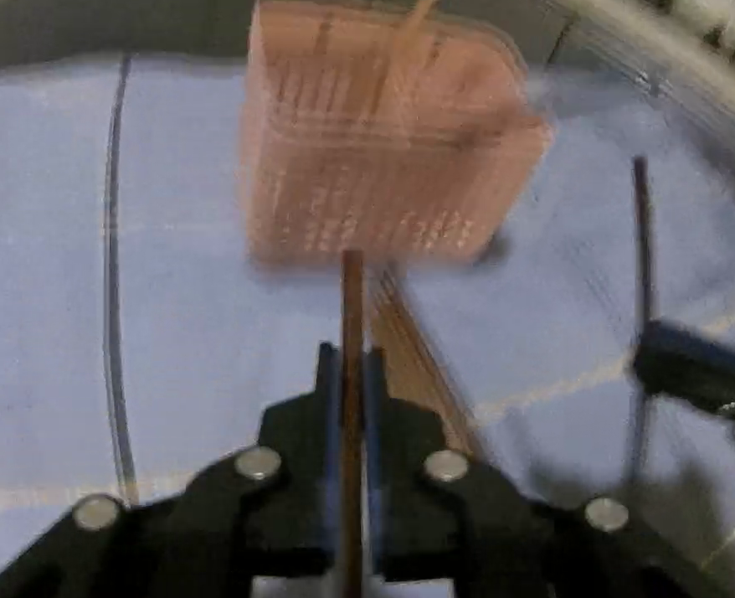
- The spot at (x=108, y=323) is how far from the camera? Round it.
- 24 cm
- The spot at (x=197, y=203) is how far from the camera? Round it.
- 30 cm
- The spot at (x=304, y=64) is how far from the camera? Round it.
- 28 cm
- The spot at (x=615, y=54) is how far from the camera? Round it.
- 65 cm
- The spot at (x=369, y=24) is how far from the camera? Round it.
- 27 cm
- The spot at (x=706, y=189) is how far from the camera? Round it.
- 53 cm
